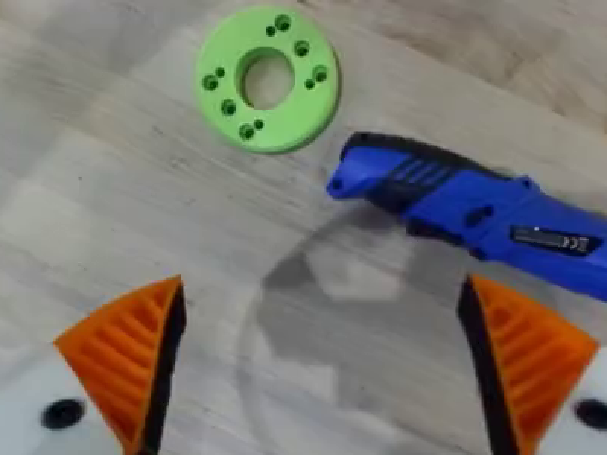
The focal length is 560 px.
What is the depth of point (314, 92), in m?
0.34
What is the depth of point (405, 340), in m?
0.37
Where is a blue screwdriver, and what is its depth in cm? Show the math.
Pixel: (483, 210)
Edges: (505, 263), (532, 182)
Apparent size = √((532 - 505)² + (263 - 182)²) = 85 px
Real size ≈ 4.9 cm
Depth = focal length · real size / apparent size = 560 · 4.9 / 85 = 32.3 cm
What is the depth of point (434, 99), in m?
0.35
